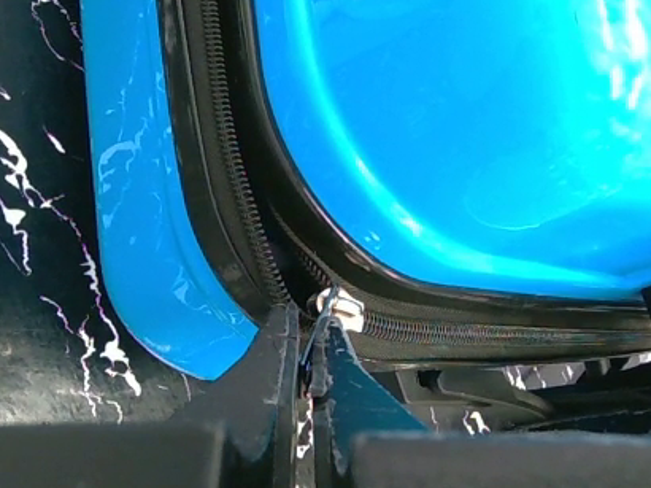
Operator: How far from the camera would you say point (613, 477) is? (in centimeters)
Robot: Approximately 3.3 centimeters.
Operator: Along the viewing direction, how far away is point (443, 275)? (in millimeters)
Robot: Somewhere near 187 millimeters.
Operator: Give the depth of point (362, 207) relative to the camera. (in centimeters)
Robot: The depth is 16.9 centimeters.
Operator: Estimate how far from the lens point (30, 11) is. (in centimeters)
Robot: I'd say 27.6 centimeters.
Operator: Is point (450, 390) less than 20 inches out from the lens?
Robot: Yes
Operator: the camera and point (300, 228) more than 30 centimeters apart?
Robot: No
